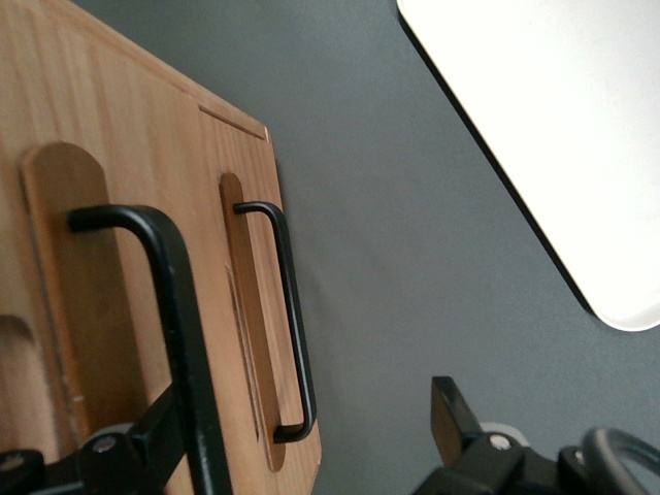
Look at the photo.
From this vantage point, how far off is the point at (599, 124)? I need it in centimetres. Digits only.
33.6
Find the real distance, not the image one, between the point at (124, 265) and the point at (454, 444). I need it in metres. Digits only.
0.131
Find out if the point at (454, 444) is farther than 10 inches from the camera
No.
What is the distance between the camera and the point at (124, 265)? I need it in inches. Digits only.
6.0
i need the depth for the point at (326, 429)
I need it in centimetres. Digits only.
41.1
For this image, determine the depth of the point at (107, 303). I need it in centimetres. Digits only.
14.0
